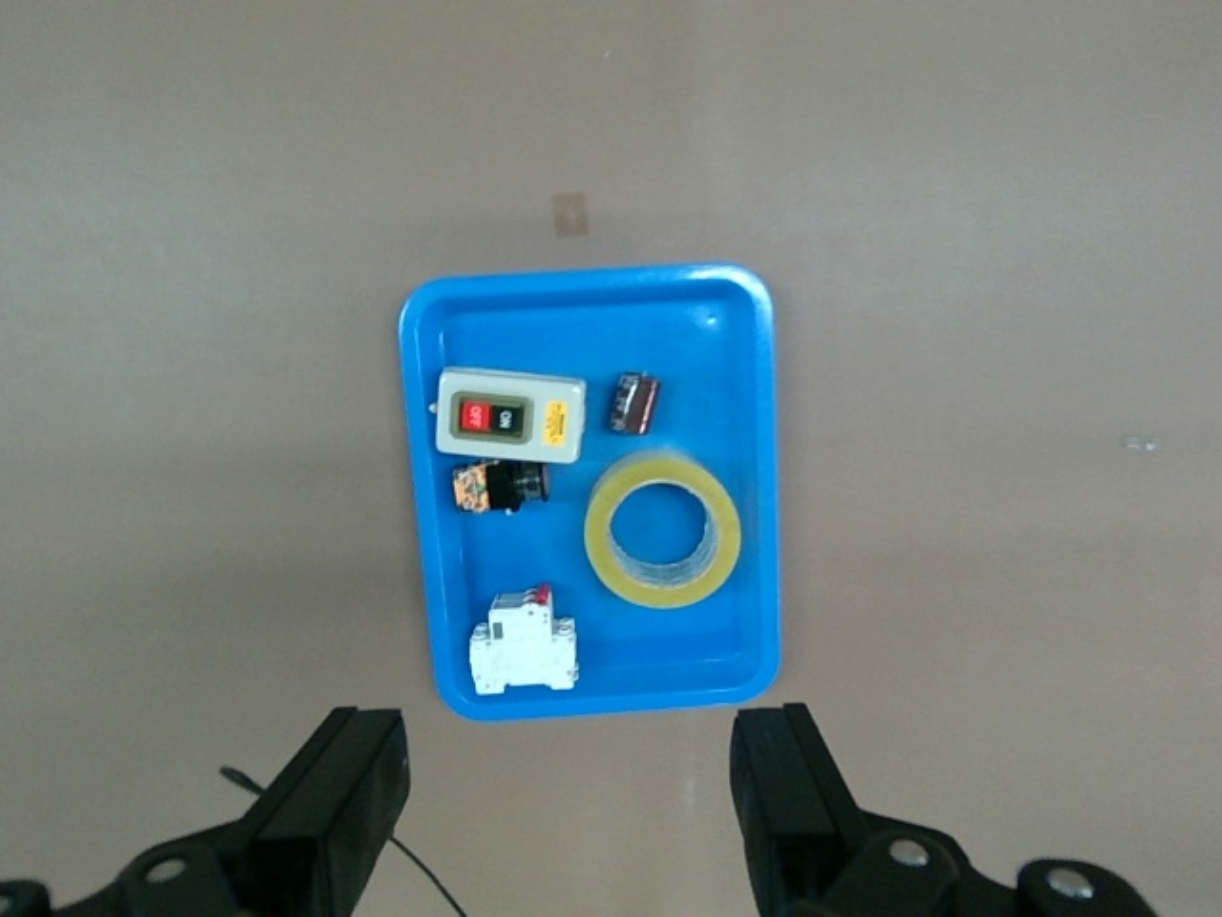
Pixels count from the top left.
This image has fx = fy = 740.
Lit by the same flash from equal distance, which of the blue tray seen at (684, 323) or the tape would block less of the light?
the tape
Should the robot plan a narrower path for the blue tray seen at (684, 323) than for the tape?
no
